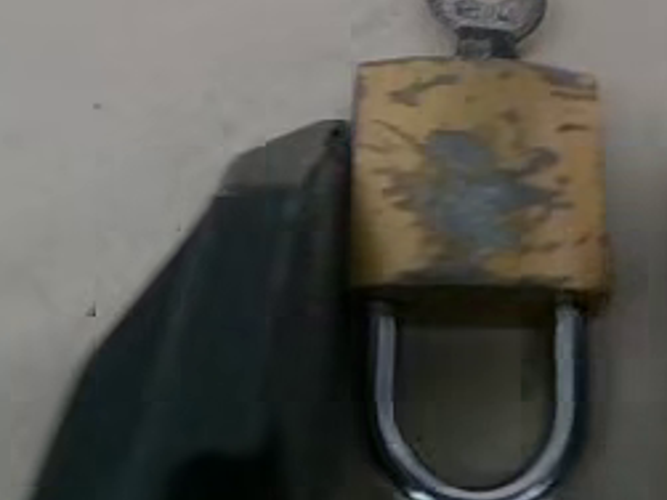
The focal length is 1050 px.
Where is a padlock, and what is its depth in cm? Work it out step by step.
Location: (479, 211)
Endpoints: (352, 238), (607, 238)
Size in the image = 607 - 352 = 255 px
Physical size ≈ 2.4 cm
Depth = focal length * physical size / size in the image = 1050 * 2.4 / 255 = 9.9 cm
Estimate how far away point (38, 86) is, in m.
0.106
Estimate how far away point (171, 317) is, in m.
0.076
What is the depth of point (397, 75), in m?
0.107
